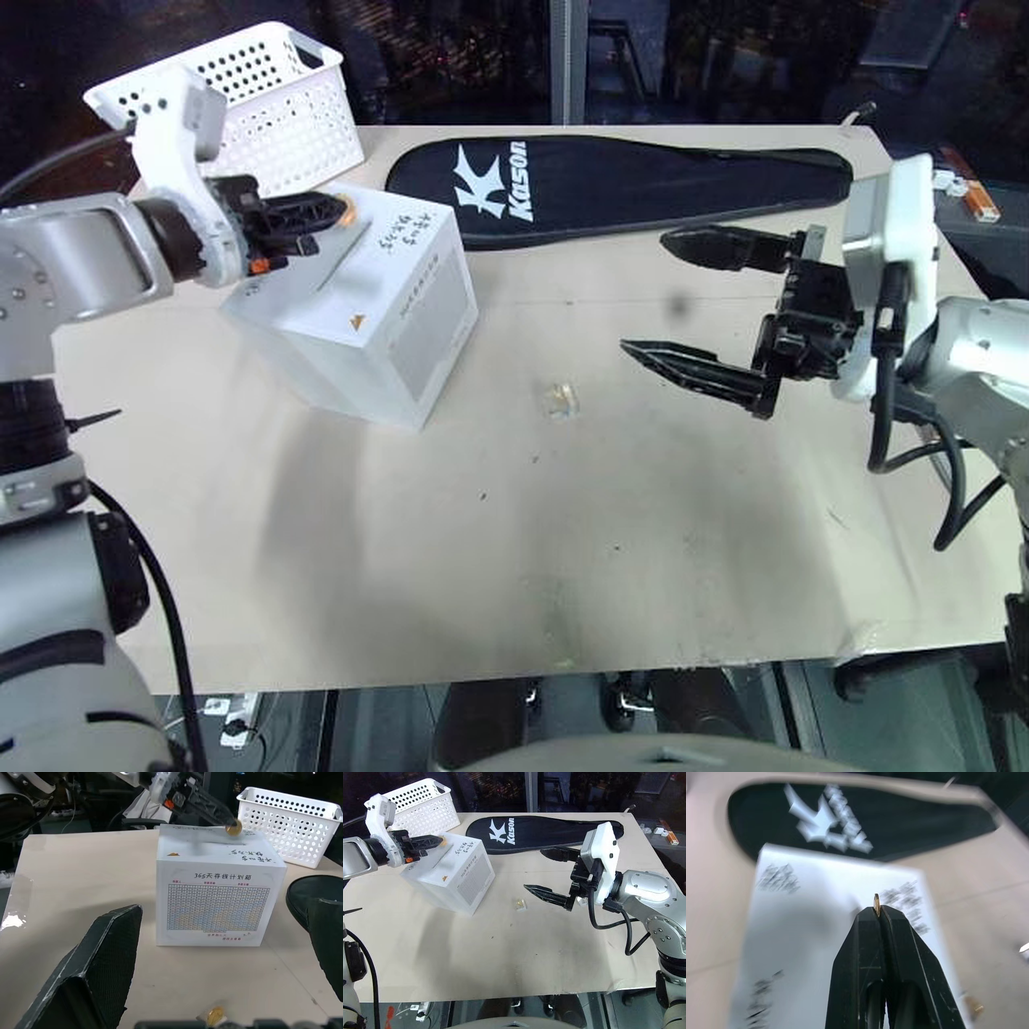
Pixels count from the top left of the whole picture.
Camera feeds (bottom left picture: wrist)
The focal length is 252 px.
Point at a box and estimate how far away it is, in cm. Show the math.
Location: (216, 898)
Edges: (156, 885), (280, 887)
Size in pixels = √((280 - 156)² + (887 - 885)²) = 124 px
True size ≈ 16.1 cm
Distance = focal length × true size / size in pixels = 252 × 16.1 / 124 = 32.7 cm
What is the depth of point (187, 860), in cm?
30.0
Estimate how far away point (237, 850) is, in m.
0.34
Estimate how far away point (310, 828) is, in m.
0.56
